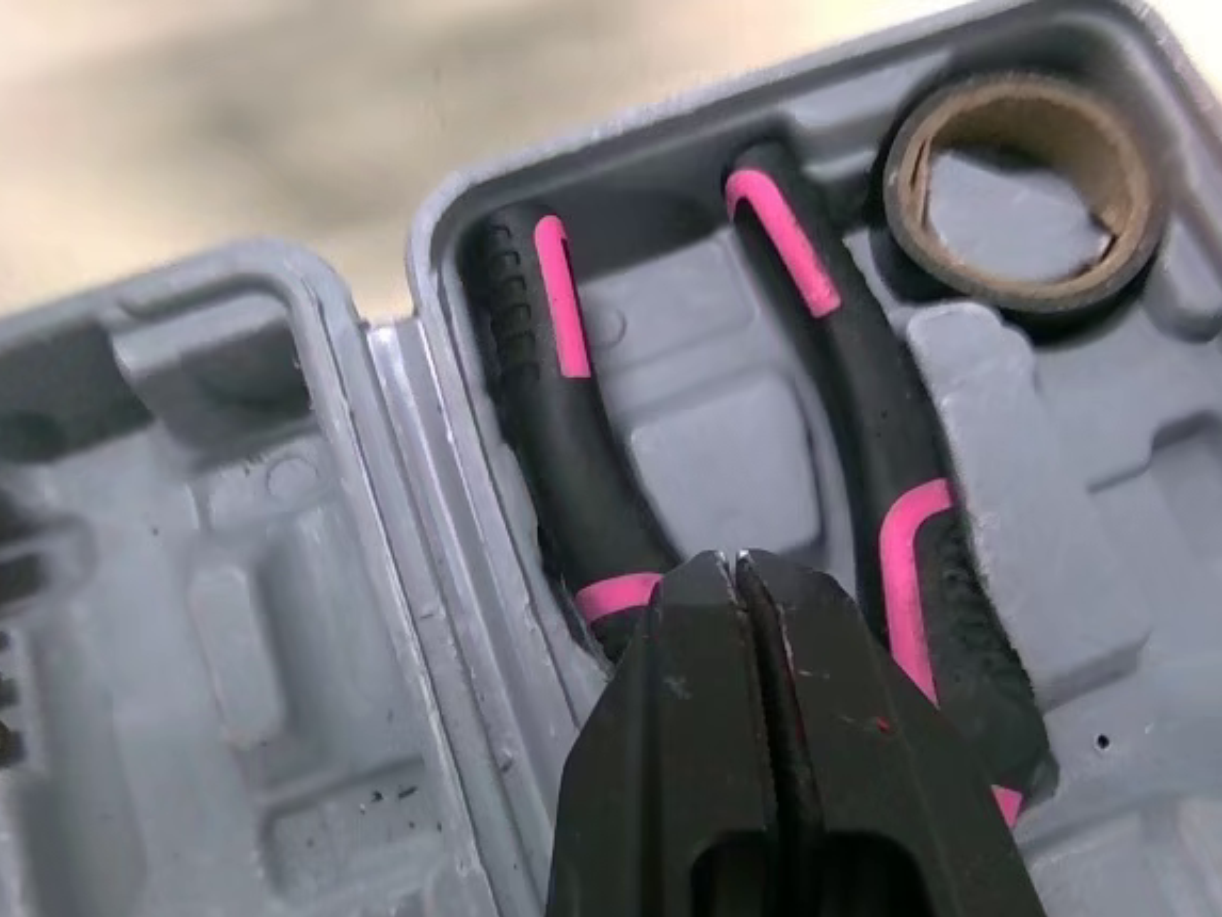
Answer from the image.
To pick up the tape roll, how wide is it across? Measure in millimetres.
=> 38
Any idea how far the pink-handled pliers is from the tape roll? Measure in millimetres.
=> 46
